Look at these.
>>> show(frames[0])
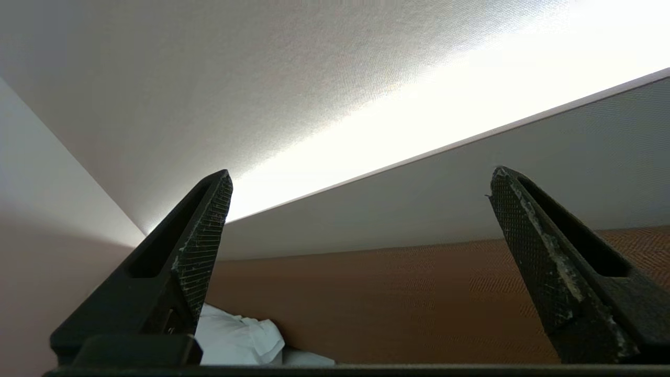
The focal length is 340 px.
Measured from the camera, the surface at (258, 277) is 0.799 m away.
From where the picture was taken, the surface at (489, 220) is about 0.368 m away.
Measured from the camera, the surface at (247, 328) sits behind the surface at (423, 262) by 0.491 m.
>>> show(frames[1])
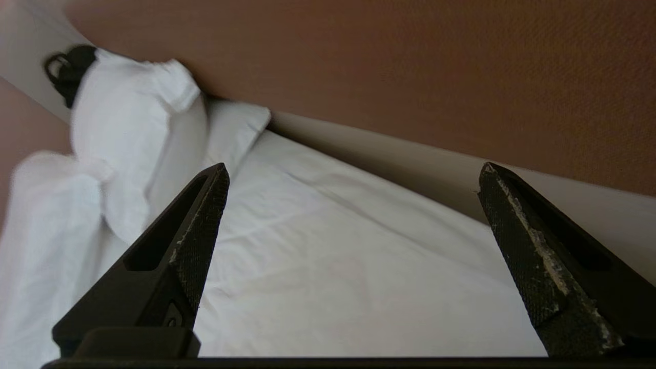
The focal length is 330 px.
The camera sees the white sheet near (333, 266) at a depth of 0.568 m.
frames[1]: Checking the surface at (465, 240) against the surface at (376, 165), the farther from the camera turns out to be the surface at (376, 165).
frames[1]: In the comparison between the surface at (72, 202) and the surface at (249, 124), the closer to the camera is the surface at (72, 202).
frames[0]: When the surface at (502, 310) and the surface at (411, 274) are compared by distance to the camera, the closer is the surface at (502, 310).
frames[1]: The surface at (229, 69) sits 0.560 m from the camera.
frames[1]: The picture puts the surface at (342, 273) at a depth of 0.552 m.
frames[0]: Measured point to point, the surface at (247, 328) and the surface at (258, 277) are 0.189 m apart.
